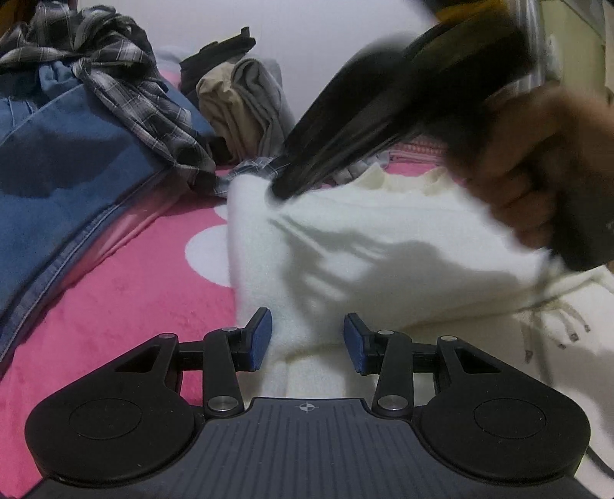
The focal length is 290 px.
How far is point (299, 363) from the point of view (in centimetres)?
14.7

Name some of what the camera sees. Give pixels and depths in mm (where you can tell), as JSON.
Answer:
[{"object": "crumpled black-and-white plaid shirt", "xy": [126, 80], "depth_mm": 245}, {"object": "fluffy cream-white fleece garment", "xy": [383, 245]}, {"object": "blue denim garment", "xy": [65, 165]}]

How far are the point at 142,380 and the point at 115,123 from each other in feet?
0.925

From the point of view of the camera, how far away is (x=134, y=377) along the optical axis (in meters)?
0.064

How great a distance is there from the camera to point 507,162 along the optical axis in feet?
0.297

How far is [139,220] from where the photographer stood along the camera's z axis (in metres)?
0.272

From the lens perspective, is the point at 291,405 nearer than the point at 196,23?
Yes

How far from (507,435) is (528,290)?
19.0cm

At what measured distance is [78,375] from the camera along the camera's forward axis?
11.8 cm

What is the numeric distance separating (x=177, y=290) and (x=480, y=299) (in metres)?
0.217

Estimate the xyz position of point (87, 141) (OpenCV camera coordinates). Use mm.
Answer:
(-213, -107, 201)

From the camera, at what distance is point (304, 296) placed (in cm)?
16.8

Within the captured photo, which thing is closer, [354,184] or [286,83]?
[354,184]

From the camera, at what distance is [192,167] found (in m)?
0.300

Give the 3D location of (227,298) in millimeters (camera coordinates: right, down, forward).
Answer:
(-57, 32, 196)

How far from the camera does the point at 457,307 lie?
169 millimetres

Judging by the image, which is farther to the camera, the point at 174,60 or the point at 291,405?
the point at 174,60

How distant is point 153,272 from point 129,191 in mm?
107
